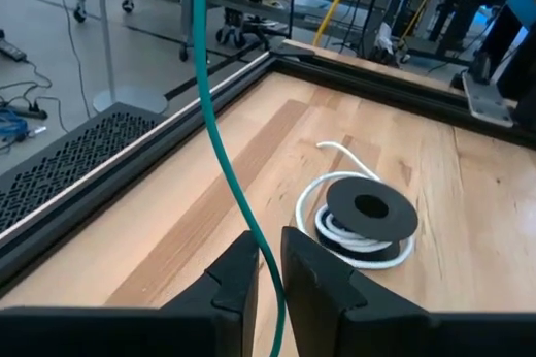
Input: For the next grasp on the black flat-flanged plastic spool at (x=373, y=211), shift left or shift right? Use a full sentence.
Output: To line up with the black flat-flanged plastic spool at (x=373, y=211), the gripper must shift right.
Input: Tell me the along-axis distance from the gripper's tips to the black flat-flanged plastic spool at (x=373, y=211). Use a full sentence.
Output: Only counting the approach direction, the black flat-flanged plastic spool at (x=373, y=211) is forward of the fingertip plane by 13.8 cm.
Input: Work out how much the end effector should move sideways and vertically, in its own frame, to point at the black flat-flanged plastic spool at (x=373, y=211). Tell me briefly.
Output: Shift 9.1 cm right and 4.9 cm down.
